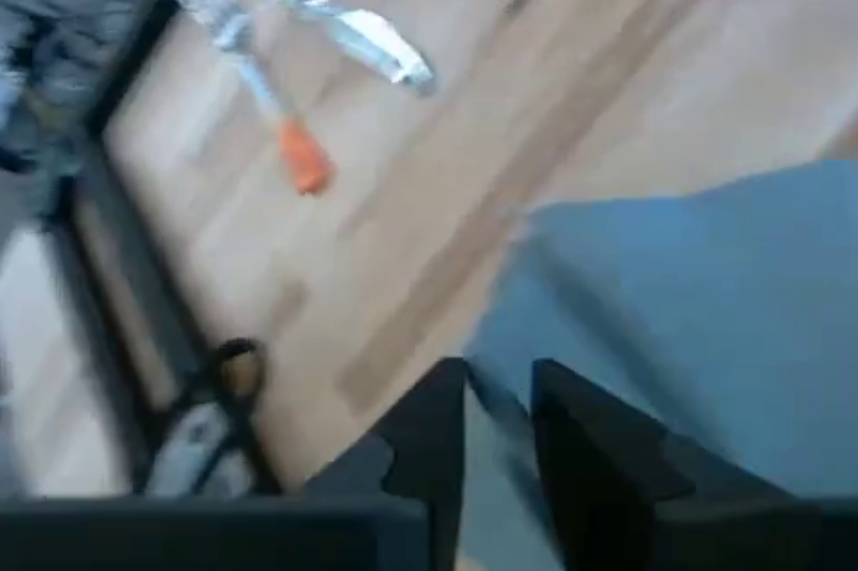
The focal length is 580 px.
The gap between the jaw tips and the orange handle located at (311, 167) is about 230 millimetres.
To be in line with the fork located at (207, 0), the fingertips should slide 187 millimetres to the left.
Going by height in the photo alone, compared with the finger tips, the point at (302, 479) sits lower.
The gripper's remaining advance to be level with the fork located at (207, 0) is 360 millimetres.
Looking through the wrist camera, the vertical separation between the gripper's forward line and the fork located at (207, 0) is 108 millimetres up.
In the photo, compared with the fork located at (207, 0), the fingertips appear lower.
